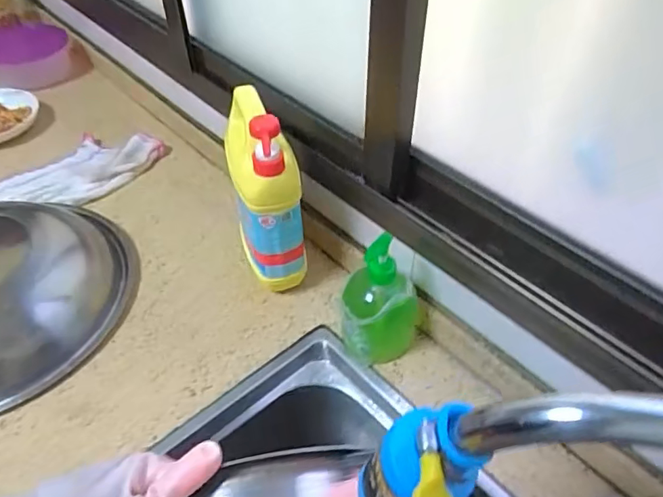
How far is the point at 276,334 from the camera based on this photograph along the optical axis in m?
0.625

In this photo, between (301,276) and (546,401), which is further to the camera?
(301,276)

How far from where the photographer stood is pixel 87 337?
2.051 ft

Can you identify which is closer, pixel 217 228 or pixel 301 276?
pixel 301 276

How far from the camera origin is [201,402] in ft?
1.844

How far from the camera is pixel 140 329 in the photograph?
63.3 cm

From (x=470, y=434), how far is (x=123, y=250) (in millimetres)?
623

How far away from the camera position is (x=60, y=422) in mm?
553

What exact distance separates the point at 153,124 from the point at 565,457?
863 mm

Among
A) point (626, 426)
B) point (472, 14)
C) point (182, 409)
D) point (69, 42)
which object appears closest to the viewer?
point (626, 426)

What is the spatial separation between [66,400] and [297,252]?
0.296 meters

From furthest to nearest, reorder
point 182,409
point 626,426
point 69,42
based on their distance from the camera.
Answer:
point 69,42 > point 182,409 > point 626,426

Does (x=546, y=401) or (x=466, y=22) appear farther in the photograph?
(x=466, y=22)

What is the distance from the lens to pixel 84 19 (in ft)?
3.539

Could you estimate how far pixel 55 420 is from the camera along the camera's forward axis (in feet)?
1.819

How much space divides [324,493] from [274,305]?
31.1 cm

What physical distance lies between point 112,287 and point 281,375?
25.9 cm

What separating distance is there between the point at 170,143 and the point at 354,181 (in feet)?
1.575

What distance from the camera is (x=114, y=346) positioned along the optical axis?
0.615 m

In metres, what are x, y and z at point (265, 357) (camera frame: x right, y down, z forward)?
(-0.076, 0.127, 0.603)

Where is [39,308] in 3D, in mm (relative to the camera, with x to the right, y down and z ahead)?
(-353, 73, 639)

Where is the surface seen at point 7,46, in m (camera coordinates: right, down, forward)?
(-0.726, -0.453, 1.187)

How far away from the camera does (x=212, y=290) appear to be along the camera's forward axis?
2.204 feet
